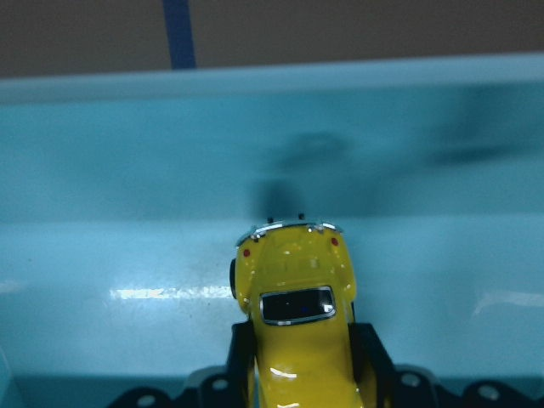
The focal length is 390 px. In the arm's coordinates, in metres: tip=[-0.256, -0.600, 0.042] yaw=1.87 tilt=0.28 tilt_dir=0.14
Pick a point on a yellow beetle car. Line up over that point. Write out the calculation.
Yellow beetle car: at (293, 285)
Going straight down, the gripper lands at: (303, 349)
Error right in the picture ~ -0.004 m
Error up in the picture ~ 0.032 m
Picture right, in the arm's axes = (cos(yaw), sin(yaw)) = (cos(1.87), sin(1.87)) = (-0.295, 0.956)
Picture up, in the arm's axes = (-sin(yaw), cos(yaw)) = (-0.956, -0.295)
Move = error right * picture right + error up * picture up = -0.004 * (-0.295, 0.956) + 0.032 * (-0.956, -0.295) = (-0.029, -0.013) m
New position = tip + move = (-0.256, -0.600) + (-0.029, -0.013) = (-0.285, -0.613) m
Length of the move = sqrt((-0.029)**2 + (-0.013)**2) = 0.032 m
Lined up to begin with (within 0.02 m)? 0.032 >= 0.02, so no
